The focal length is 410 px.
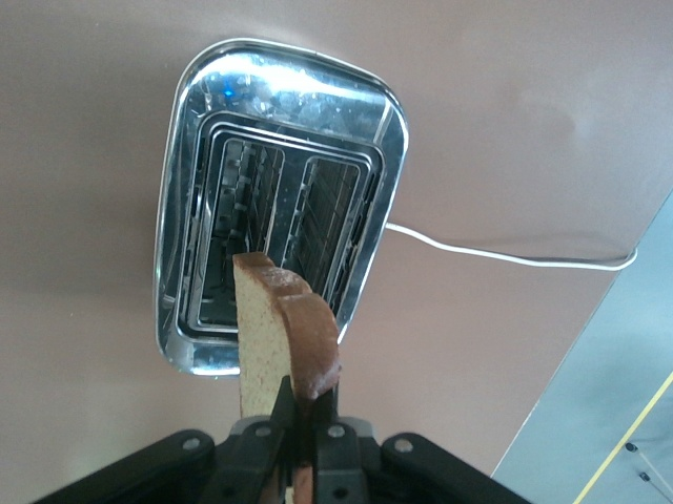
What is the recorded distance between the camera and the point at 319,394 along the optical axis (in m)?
0.139

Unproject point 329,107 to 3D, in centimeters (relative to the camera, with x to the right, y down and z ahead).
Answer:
(-0.6, -8.9, 24.9)

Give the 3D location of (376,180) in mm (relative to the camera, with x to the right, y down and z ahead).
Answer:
(26, -51, 280)

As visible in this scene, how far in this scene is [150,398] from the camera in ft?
1.791

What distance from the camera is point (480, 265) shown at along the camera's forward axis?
0.580 meters

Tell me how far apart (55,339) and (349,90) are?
453 mm

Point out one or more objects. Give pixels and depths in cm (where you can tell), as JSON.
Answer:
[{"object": "toaster", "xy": [279, 257]}, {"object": "bread", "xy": [282, 338], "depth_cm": 14.5}]

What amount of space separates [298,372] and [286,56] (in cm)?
18.3

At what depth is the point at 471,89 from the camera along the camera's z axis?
0.456 meters

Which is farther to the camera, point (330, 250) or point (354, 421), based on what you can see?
point (330, 250)

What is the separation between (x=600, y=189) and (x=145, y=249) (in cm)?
60.2

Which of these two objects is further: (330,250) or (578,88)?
(578,88)

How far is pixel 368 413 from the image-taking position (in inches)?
26.38

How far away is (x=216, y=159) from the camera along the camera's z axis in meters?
0.250

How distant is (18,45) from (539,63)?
1.694ft

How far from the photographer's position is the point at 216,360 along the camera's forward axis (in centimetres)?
31.8

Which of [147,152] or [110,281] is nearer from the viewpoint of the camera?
[147,152]

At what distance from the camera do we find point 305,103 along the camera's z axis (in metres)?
0.244
